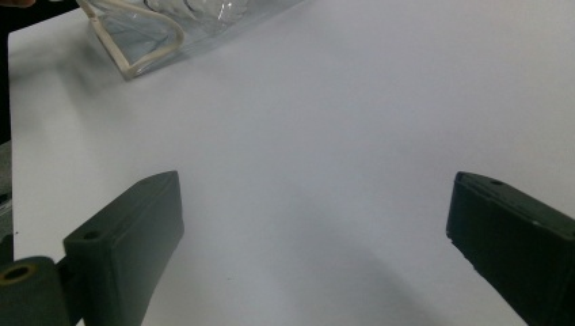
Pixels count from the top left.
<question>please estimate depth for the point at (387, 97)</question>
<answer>0.215 m</answer>
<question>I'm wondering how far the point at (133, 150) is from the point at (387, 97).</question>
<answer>0.195 m</answer>
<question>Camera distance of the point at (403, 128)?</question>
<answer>0.194 m</answer>
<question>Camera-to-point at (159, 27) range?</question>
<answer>0.345 m</answer>
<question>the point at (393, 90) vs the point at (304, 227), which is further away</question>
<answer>The point at (393, 90)</answer>
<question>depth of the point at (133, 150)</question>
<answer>0.226 m</answer>
